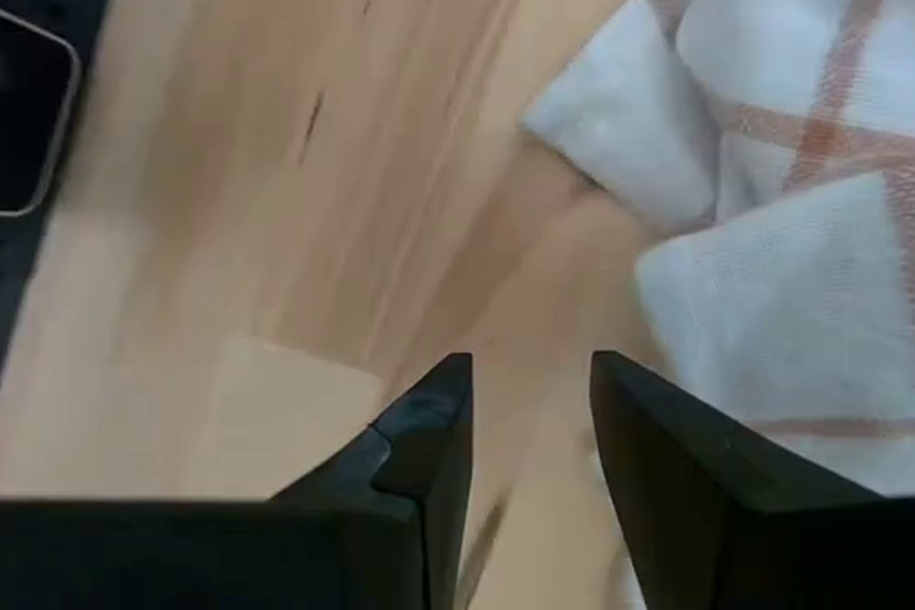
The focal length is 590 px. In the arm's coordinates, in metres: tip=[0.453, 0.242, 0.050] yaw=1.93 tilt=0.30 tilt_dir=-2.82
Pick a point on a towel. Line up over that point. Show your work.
Towel: at (800, 105)
Spot straight below the gripper: (511, 346)
Error right in the image ≈ 0.065 m
Error up in the image ≈ 0.058 m
Image right, in the arm's axes = (cos(yaw), sin(yaw)) = (cos(1.93), sin(1.93)) = (-0.352, 0.936)
Image up, in the arm's axes = (-sin(yaw), cos(yaw)) = (-0.936, -0.352)
Move = error right · image right + error up · image up = 0.065 · (-0.352, 0.936) + 0.058 · (-0.936, -0.352) = (-0.077, 0.040) m
Goal = tip + move = (0.453, 0.242) + (-0.077, 0.040) = (0.376, 0.282) m
Distance to move = √((-0.077)² + 0.040²) = 0.087 m
Lined up before the move (within 0.02 m)? 0.087 ≥ 0.02, so no
